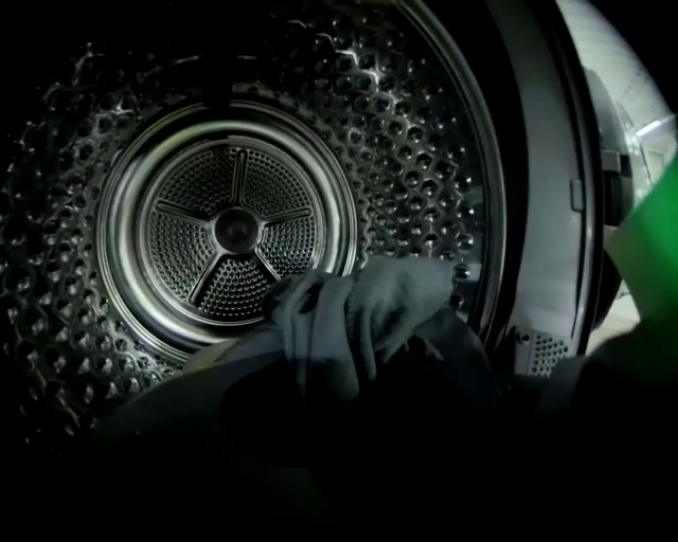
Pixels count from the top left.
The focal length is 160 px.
Point to the drum, then give the depth in centimetres. [233, 229], 29.0cm
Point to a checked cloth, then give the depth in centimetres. No checked cloth in view, so I can't say.
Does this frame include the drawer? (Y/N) N.
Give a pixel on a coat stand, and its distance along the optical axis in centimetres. I can't tell, because I don't see any coat stand.
